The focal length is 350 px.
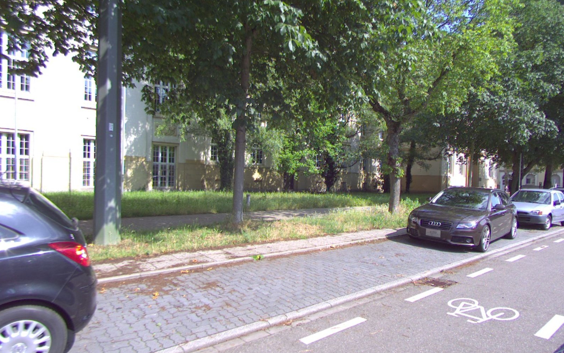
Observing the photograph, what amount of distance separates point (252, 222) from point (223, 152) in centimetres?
1601

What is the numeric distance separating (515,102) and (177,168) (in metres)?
20.7

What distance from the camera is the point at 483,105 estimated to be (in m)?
16.3

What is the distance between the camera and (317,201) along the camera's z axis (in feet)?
52.4

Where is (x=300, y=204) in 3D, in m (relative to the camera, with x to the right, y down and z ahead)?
(0.78, 1.19, 15.27)

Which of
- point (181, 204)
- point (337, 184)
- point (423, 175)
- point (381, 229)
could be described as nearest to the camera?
point (381, 229)

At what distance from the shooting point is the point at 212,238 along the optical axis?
7671 mm

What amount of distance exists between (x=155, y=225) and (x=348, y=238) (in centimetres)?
509

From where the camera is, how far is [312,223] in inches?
411

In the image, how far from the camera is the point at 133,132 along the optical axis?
23327mm

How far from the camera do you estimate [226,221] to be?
919cm

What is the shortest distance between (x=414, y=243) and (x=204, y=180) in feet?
66.8

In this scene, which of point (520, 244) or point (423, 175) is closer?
point (520, 244)

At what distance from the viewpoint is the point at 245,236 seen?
7.72 meters

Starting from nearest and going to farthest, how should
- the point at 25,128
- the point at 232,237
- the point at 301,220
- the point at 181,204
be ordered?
1. the point at 232,237
2. the point at 301,220
3. the point at 181,204
4. the point at 25,128

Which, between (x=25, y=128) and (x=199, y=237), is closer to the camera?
(x=199, y=237)

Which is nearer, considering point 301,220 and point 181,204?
point 301,220

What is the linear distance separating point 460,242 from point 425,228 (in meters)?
0.78

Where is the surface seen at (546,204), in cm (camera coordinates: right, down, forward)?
(935, 95, 1236)

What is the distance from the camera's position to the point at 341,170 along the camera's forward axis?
3959 cm

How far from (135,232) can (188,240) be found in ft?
4.74

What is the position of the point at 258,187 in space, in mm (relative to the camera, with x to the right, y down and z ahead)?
(-2199, 947, 32099)

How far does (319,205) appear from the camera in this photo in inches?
629
